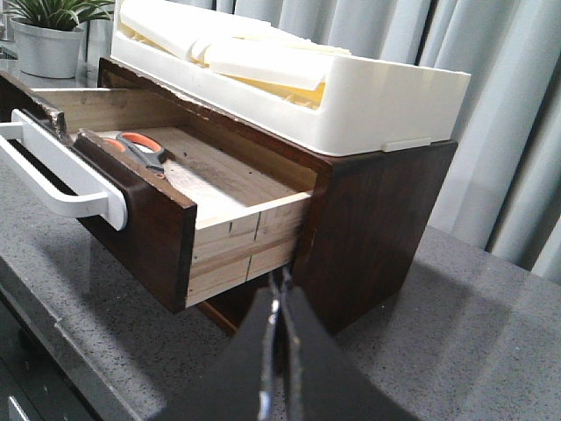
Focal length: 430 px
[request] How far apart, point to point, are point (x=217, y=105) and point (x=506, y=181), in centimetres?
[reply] 56.0
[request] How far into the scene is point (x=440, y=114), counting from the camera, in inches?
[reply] 17.5
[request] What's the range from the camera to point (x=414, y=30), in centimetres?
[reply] 76.2
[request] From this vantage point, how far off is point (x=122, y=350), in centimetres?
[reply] 38.8
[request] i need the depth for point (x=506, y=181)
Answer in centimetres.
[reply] 73.8
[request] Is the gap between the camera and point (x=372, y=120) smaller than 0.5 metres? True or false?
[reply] True.
